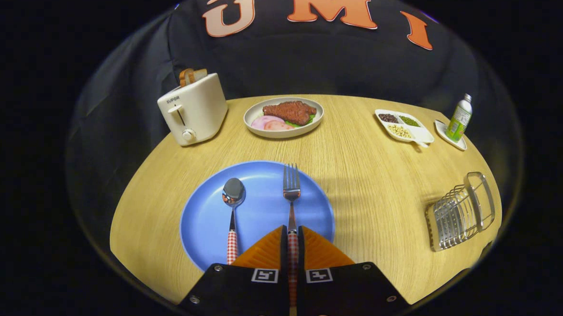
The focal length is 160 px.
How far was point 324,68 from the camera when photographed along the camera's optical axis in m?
0.516

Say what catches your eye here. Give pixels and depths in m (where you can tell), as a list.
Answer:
- silver wire cutlery holder (458, 213)
- white saucer (459, 144)
- matching checked handle (232, 246): 0.147 m
- pale wooden worktop (365, 177): 0.236 m
- steel fork (291, 196): 0.205 m
- round blue plate (258, 211): 0.211 m

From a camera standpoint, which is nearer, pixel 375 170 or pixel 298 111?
pixel 375 170

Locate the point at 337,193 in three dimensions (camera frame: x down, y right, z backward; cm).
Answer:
(6.3, 8.5, -22.4)

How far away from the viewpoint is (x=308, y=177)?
21.7cm

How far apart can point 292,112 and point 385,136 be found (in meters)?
0.244

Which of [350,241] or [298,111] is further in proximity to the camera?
[298,111]

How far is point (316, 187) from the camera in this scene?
203mm

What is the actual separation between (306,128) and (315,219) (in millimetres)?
223

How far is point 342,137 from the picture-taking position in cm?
33.0

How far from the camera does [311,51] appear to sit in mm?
470

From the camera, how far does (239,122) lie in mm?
440

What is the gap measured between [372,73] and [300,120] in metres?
0.451

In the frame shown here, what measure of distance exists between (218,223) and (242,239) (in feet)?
0.154

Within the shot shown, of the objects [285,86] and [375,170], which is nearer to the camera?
[375,170]

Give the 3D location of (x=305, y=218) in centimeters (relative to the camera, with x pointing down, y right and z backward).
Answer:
(9.1, 3.1, -18.9)

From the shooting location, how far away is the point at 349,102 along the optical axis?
0.486 metres

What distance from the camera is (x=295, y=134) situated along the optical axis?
0.333m
